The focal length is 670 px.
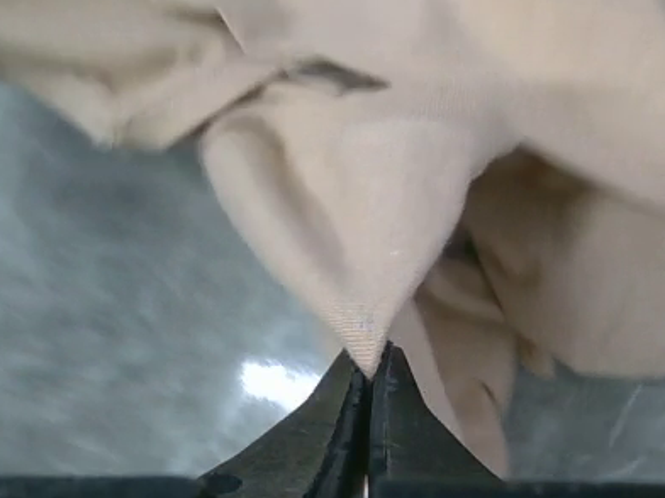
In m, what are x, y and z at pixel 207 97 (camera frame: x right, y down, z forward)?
(-0.047, -0.057, 0.262)

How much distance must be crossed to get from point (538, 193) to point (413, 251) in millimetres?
114

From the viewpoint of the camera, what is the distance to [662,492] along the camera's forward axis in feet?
0.104

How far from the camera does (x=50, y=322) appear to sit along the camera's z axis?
15.83 inches

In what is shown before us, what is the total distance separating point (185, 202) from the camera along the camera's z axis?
0.368 meters

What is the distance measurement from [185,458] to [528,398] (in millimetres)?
185

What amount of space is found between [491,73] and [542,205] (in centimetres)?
5.2

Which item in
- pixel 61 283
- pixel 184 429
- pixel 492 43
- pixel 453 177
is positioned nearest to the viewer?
pixel 453 177

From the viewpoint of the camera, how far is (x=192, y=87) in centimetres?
26.9

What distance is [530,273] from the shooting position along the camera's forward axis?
252mm

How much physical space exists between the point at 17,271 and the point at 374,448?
37.8 centimetres

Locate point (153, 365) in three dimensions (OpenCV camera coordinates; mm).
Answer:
(-96, 63, 370)

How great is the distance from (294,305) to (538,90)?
16.2cm

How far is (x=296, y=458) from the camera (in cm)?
8.4

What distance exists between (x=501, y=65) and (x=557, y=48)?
0.068ft

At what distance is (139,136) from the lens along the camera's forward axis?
0.277 metres

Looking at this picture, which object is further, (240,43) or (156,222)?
(156,222)

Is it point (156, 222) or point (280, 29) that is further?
point (156, 222)

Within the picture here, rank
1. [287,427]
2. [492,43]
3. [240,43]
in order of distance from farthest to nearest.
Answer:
[240,43] → [492,43] → [287,427]

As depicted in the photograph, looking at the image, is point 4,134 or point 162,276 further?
point 4,134

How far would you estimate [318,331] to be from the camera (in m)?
0.331

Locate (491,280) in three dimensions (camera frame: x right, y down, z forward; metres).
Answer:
(0.063, 0.013, 0.262)

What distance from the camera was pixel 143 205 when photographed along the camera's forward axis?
37.9 cm
